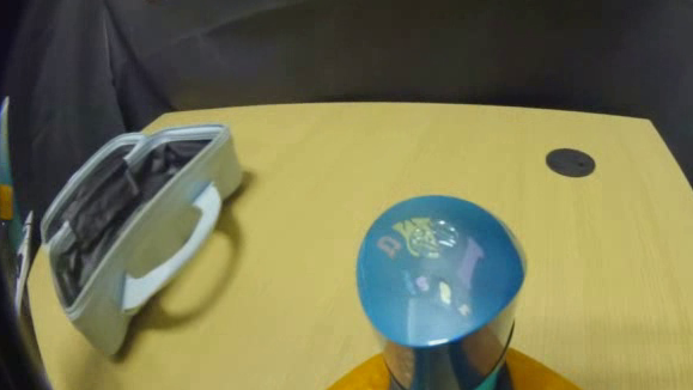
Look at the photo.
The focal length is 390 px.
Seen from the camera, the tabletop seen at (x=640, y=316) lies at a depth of 17.6 cm.
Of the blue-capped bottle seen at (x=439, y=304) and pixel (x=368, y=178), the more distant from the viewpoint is pixel (x=368, y=178).
